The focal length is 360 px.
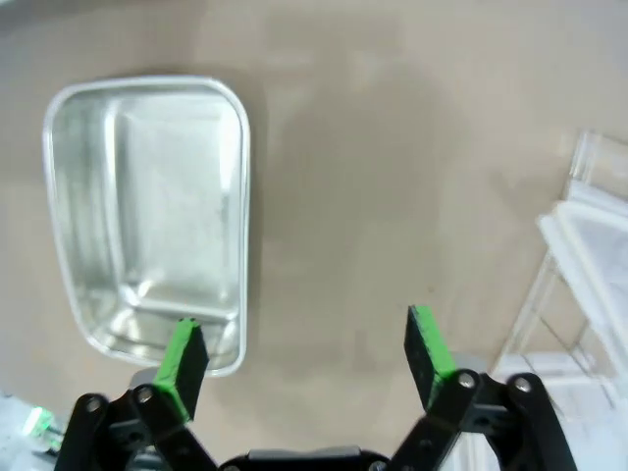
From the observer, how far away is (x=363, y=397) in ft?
0.944

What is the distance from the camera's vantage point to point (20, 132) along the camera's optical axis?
8.04 inches

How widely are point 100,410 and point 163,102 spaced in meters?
0.187

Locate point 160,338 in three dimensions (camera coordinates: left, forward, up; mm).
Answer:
(122, 251, -74)

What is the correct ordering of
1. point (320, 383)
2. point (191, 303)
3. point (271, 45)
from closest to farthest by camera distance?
point (271, 45), point (191, 303), point (320, 383)

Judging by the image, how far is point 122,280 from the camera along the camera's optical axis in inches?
9.85

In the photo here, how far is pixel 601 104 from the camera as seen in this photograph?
0.192 metres

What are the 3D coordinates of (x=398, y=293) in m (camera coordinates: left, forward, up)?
(-0.057, 0.249, -0.037)

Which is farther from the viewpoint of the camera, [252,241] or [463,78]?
[252,241]

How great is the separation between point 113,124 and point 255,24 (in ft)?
0.379

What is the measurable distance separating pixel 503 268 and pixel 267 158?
0.186 m

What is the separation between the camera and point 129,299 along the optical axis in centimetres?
25.7

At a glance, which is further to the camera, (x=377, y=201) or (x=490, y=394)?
(x=377, y=201)

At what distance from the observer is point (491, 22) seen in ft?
0.586

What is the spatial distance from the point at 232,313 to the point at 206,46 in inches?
7.24

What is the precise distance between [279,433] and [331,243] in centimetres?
20.1

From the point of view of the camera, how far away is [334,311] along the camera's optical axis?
25.5 centimetres

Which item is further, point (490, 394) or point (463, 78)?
point (463, 78)

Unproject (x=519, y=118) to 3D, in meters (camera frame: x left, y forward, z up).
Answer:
(-0.133, 0.201, 0.082)

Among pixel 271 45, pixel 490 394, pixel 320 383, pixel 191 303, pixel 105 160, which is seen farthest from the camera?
pixel 320 383

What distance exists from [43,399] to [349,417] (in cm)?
38.2

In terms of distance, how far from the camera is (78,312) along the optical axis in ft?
0.742

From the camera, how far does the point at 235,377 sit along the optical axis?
11.05 inches
